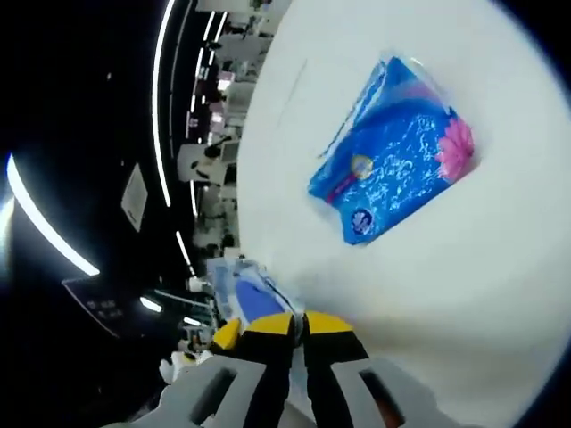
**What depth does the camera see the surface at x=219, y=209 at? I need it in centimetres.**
429.3

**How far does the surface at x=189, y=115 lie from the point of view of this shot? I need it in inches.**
103.7

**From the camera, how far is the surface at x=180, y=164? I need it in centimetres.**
348.6

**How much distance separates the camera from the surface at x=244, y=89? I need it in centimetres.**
189.8

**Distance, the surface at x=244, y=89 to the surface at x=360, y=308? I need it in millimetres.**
2571

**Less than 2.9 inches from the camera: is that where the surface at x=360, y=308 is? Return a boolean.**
False

